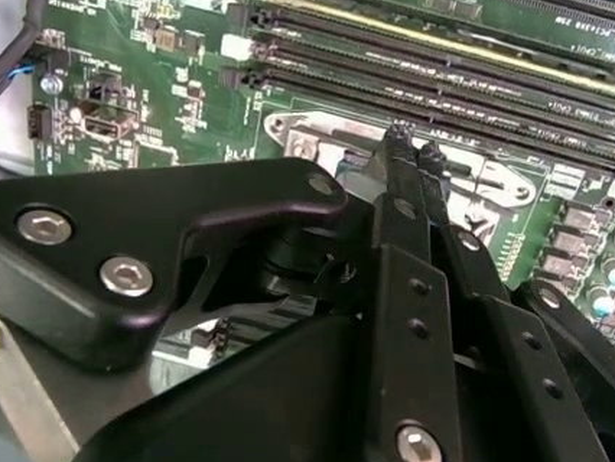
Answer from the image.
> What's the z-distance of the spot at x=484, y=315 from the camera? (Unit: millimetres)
Depth: 96 millimetres.
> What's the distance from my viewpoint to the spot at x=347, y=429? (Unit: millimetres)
Maybe 68 millimetres.
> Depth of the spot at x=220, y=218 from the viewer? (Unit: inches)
I'd say 3.6 inches.
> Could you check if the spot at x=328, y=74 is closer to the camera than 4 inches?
no
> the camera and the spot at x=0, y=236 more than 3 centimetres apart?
yes
